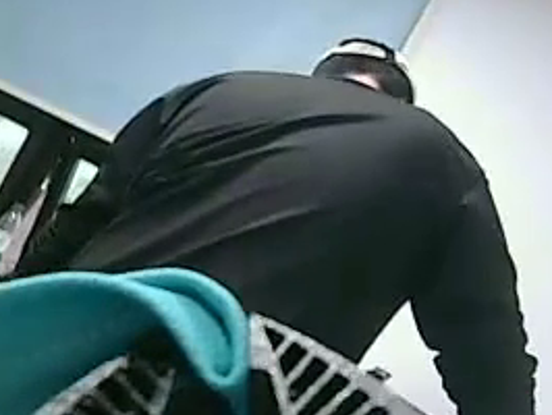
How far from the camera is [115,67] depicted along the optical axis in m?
2.55

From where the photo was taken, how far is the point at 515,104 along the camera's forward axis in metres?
2.26

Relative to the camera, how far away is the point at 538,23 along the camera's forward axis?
2.32m

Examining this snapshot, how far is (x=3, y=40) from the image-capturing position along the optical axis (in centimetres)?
266.9

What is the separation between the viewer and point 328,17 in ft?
8.05

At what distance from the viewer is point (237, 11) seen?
2.52 metres

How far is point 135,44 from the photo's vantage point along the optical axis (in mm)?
2562
